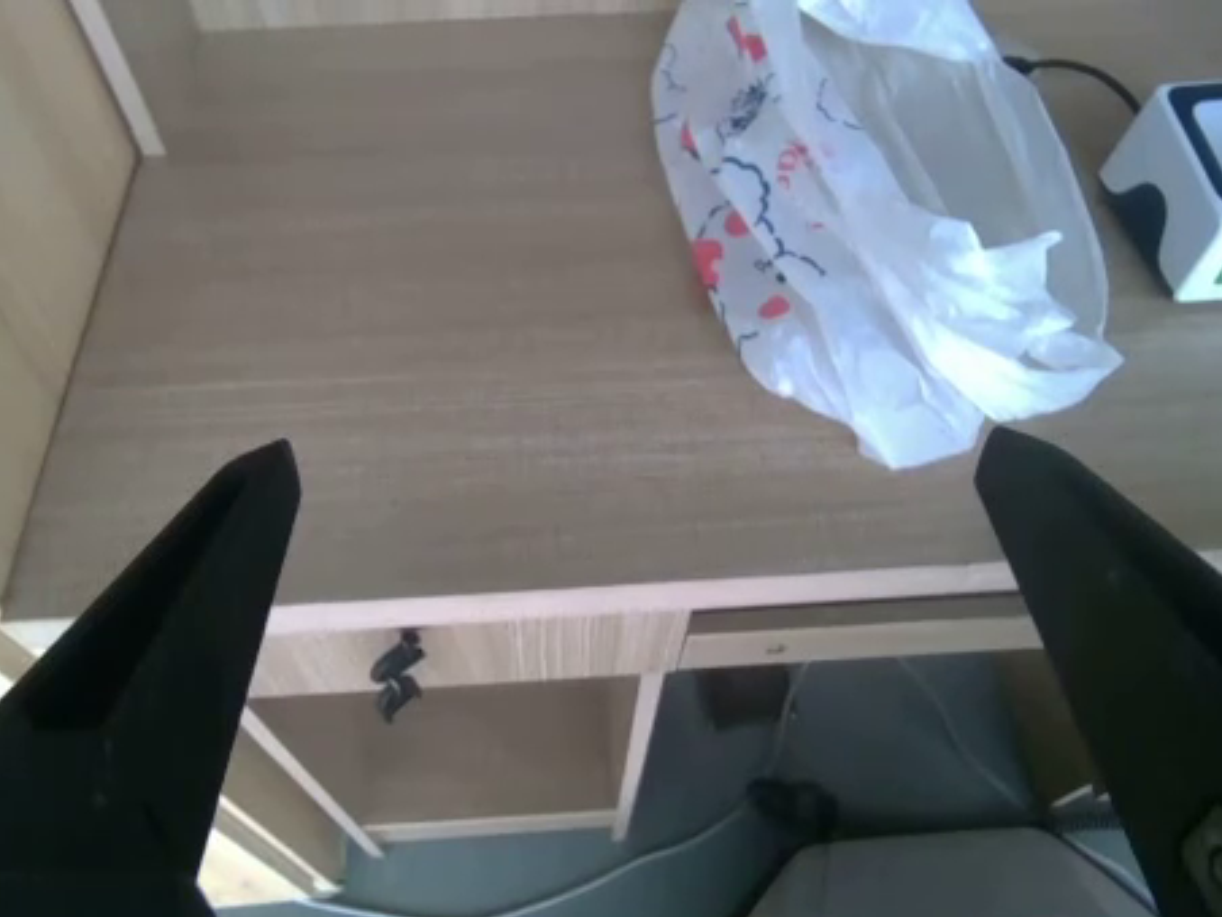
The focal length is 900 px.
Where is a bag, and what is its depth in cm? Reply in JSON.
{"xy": [861, 147], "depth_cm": 38.9}
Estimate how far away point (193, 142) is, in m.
0.566
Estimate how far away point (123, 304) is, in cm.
48.7
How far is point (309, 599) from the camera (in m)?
0.389
